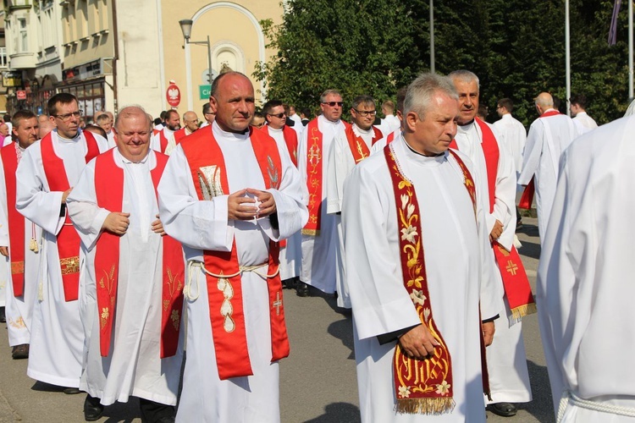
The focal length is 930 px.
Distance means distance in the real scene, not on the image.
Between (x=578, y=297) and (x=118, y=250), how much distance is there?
404cm

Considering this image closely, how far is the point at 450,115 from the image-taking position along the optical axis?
4.18 m

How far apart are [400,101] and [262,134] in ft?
3.67

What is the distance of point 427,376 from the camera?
4.09 metres

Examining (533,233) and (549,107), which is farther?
(533,233)

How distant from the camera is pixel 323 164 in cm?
1044

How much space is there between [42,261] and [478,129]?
11.9 ft

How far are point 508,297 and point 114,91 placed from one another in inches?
1226

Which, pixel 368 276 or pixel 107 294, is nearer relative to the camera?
pixel 368 276

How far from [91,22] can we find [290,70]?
1564 centimetres

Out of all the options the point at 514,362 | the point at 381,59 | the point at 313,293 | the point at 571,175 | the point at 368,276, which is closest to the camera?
the point at 571,175

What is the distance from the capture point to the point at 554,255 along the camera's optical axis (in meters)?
2.55

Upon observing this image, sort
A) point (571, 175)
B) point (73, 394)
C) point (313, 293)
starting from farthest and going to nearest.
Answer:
point (313, 293) → point (73, 394) → point (571, 175)

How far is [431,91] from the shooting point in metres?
4.18

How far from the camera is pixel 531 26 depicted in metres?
30.6

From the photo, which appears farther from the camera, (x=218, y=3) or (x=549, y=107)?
(x=218, y=3)

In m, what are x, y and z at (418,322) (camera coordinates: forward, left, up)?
(4.05, -0.44, -0.48)

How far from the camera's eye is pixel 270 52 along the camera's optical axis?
122ft

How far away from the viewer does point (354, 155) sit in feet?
30.0

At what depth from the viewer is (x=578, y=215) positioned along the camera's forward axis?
2424 millimetres

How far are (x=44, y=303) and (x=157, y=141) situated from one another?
8.17 metres

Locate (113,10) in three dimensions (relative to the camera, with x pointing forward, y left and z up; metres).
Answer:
(34.62, 7.58, 7.45)

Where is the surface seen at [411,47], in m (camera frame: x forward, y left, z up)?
(32.19, -3.22, 5.64)
